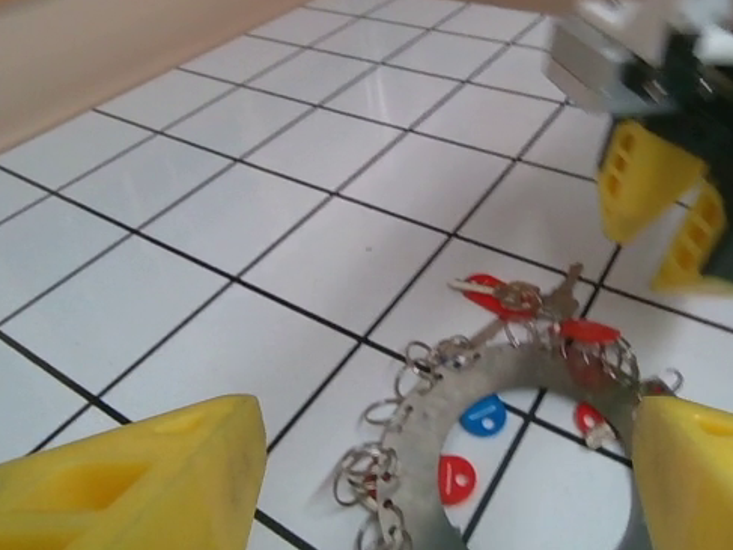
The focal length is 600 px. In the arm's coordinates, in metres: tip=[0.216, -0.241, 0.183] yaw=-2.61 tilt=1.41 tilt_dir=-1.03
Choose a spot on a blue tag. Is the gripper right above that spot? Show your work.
Blue tag: at (485, 418)
Where the gripper would land: below the image
Gap right in the image ≈ 0.011 m
Gap up in the image ≈ 0.117 m
Image right, in the arm's axes = (cos(yaw), sin(yaw)) = (cos(-2.61), sin(-2.61)) = (-0.862, -0.507)
Image up, in the arm's axes = (-sin(yaw), cos(yaw)) = (0.507, -0.862)
Move = gap right × image right + gap up × image up = 0.011 × (-0.862, -0.507) + 0.117 × (0.507, -0.862) = (0.050, -0.106) m
Target = tip + move = (0.216, -0.241) + (0.050, -0.106) = (0.266, -0.347) m
Length of the move = √(0.050² + (-0.106)²) = 0.117 m
Lined up (within 0.02 m)? 0.117 ≥ 0.02, so no
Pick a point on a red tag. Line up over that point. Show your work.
Red tag: at (455, 473)
Where the gripper would land: below the image
Gap right in the image ≈ -0.004 m
Gap up in the image ≈ 0.089 m
Image right, in the arm's axes = (cos(yaw), sin(yaw)) = (cos(-2.61), sin(-2.61)) = (-0.862, -0.507)
Image up, in the arm's axes = (-sin(yaw), cos(yaw)) = (0.507, -0.862)
Move = gap right × image right + gap up × image up = -0.004 × (-0.862, -0.507) + 0.089 × (0.507, -0.862) = (0.049, -0.075) m
Target = tip + move = (0.216, -0.241) + (0.049, -0.075) = (0.265, -0.316) m
Length of the move = √(0.049² + (-0.075)²) = 0.090 m
Lined up to begin with (within 0.02 m)? 0.090 ≥ 0.02, so no
